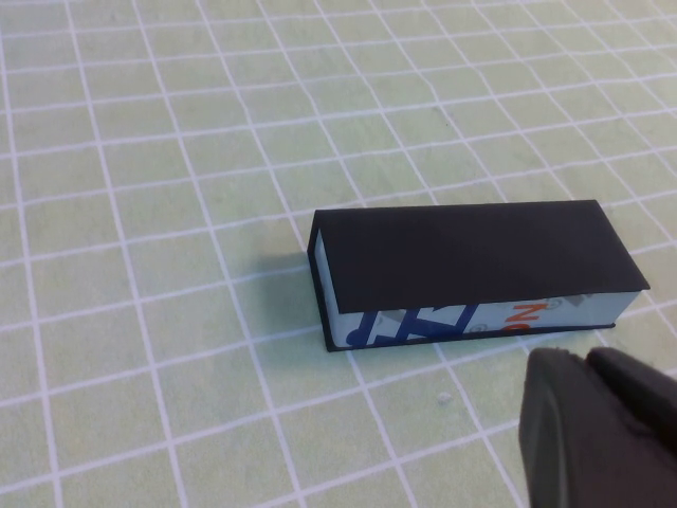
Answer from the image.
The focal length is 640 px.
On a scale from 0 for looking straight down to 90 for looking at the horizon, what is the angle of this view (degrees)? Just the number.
40
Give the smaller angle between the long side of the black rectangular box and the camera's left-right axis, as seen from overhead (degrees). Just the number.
10
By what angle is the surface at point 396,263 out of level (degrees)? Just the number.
2
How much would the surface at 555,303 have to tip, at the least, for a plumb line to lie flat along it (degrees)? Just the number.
3
